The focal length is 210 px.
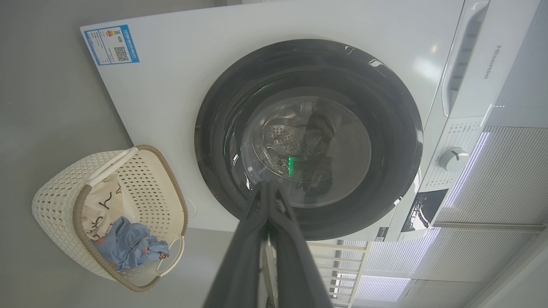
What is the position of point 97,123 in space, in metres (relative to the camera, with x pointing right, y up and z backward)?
(-0.383, 0.057, -0.446)

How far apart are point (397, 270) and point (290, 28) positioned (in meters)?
2.516

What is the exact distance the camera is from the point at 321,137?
1.607 feet

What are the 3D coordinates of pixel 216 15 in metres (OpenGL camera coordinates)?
(-0.093, 0.218, -0.337)

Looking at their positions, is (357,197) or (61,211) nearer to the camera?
(61,211)

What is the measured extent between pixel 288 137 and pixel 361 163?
6.89 inches

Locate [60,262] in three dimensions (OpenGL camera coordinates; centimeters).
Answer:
(-39.5, -20.9, -36.6)

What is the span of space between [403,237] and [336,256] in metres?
1.326

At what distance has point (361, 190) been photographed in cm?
47.8

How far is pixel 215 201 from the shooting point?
58.9cm

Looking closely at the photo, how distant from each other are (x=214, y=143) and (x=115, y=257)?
30.2 cm

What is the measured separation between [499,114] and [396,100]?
49.86 inches

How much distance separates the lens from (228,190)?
1.665 ft

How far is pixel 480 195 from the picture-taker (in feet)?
4.830

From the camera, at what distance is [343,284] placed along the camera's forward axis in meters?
1.893

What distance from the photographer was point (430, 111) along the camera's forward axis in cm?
38.1

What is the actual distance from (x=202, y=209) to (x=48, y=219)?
0.343 meters

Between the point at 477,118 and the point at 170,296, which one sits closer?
the point at 477,118

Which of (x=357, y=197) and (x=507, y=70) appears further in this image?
(x=357, y=197)

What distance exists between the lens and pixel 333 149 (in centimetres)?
49.8

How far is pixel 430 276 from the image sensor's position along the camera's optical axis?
2032 millimetres

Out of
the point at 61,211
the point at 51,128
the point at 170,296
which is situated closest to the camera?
the point at 61,211

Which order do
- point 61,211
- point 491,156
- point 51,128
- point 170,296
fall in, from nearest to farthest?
point 61,211
point 51,128
point 170,296
point 491,156
